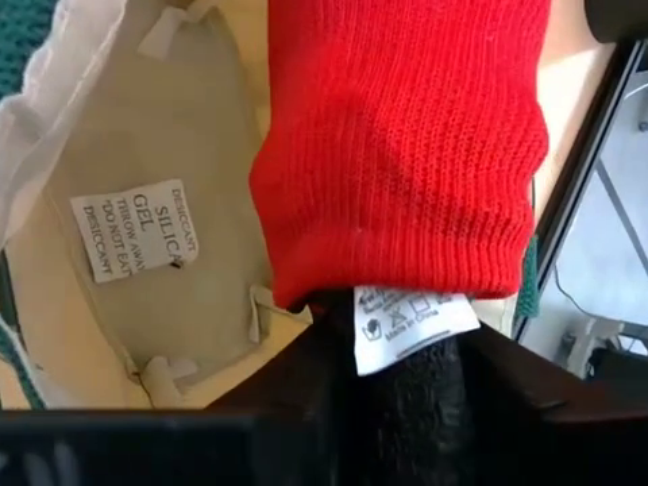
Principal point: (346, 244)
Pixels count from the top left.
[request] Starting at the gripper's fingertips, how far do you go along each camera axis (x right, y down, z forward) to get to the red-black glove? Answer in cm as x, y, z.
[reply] (-0.1, -3.8, -3.0)
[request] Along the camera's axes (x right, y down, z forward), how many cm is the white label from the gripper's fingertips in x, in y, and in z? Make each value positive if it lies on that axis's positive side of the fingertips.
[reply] (0.1, -0.4, -3.2)
